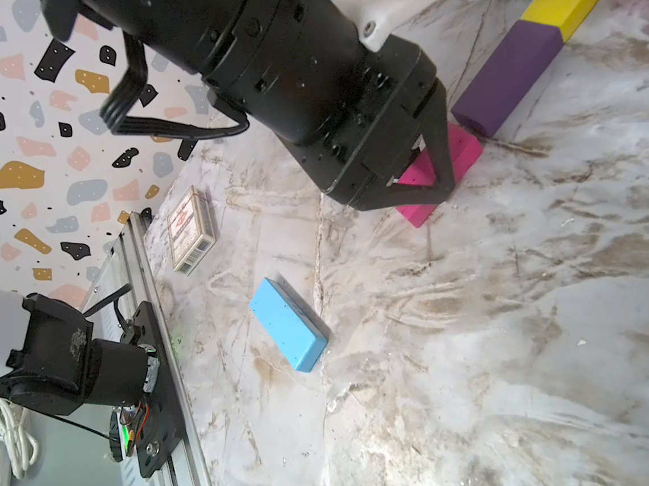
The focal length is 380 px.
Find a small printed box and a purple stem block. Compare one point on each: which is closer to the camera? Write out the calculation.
Small printed box: pixel (190, 220), depth ≈ 44.7 cm
Purple stem block: pixel (528, 49), depth ≈ 22.4 cm
Comparison: 22.4 < 44.7
Closer to the camera: purple stem block
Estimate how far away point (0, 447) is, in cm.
66.3
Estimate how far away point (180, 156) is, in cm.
62.7
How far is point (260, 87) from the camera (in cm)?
15.7
